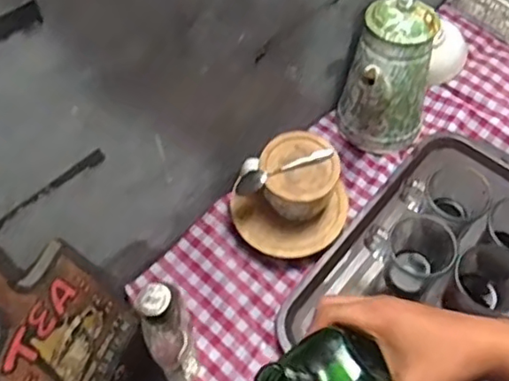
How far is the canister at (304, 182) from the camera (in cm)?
77.1
